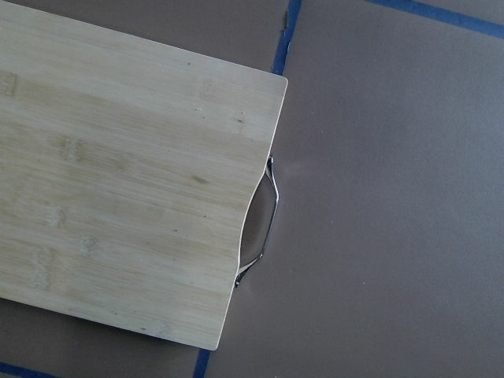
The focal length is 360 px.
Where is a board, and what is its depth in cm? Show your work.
Position in the image: (135, 139)
Opposite edges: (72, 315), (144, 40)
Span in pixels = √((144 - 72)² + (315 - 40)²) = 284 px
Physical span ≈ 24.0 cm
Distance = focal length × physical span / span in pixels = 360 × 24.0 / 284 = 30.4 cm
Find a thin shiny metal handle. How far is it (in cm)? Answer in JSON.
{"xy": [268, 172], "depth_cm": 31.4}
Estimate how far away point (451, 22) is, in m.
0.305
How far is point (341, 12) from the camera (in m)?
0.303
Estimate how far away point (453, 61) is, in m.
0.308
